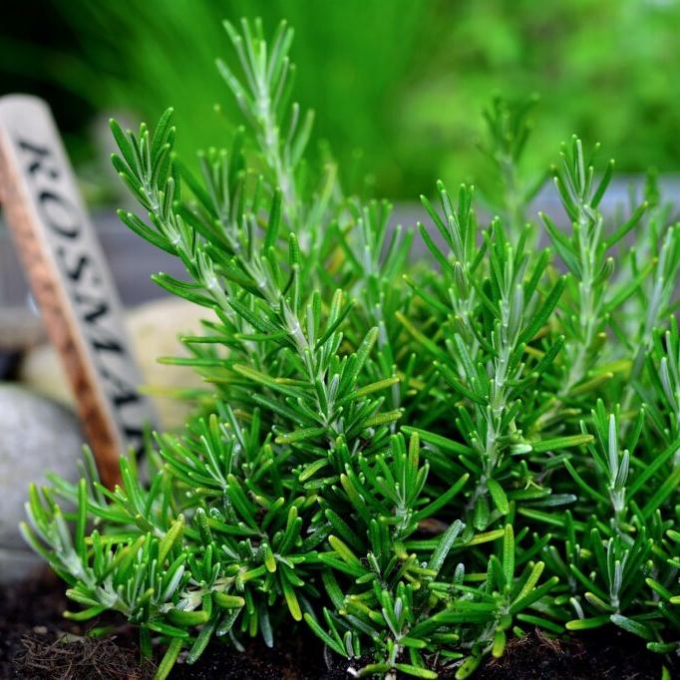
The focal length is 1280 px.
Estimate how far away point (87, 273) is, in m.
0.576
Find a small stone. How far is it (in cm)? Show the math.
Pixel: (147, 347)
Edge pixels: (21, 381), (200, 331)
Apparent size = √((200 - 21)² + (381 - 331)²) = 186 px
Physical size ≈ 10.0 cm
Depth = focal length × physical size / apparent size = 1280 × 10.0 / 186 = 68.8 cm
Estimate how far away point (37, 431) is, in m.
0.551
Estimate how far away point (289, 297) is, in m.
0.411
